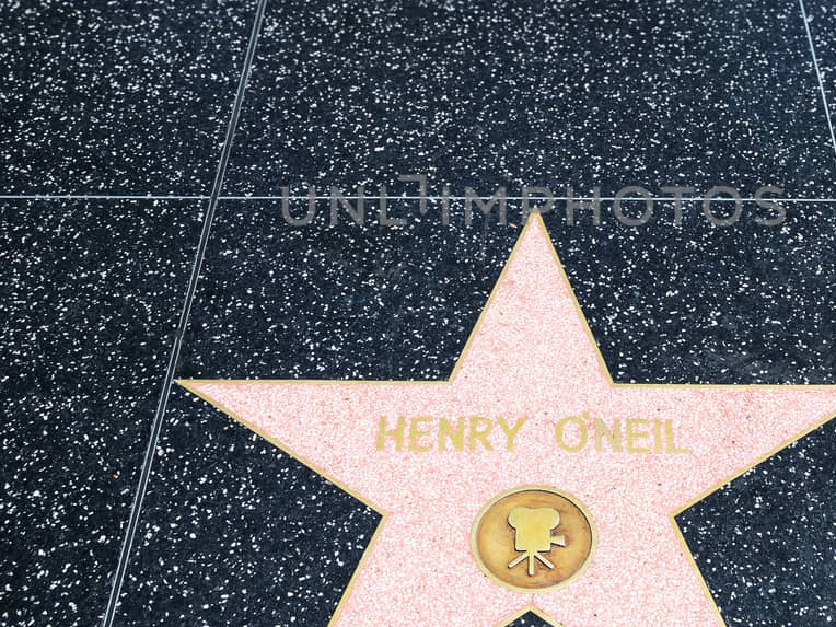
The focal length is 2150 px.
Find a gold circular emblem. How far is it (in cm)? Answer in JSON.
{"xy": [533, 538], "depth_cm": 257.6}
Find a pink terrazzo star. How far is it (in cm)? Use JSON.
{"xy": [524, 445], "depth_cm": 267.1}
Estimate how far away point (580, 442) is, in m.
2.678
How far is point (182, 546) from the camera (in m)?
2.593
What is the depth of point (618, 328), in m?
2.840
